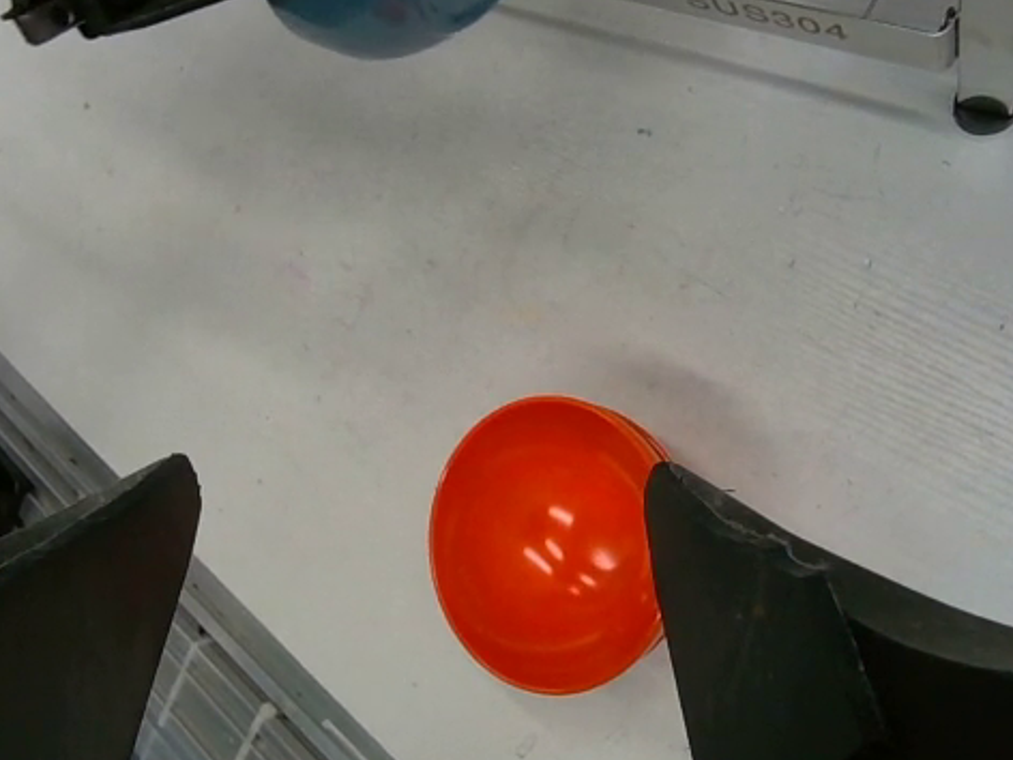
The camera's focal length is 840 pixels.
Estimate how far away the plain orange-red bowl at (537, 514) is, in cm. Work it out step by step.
Physical span ≈ 11.1 cm
Edges: (542, 692), (549, 398)
Span in pixels = √((549 − 542)² + (692 − 398)²) = 294 px
Depth = focal length × physical span / span in pixels = 840 × 11.1 / 294 = 31.7 cm
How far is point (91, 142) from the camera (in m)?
0.632
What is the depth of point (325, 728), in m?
0.470
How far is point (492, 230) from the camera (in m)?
0.440
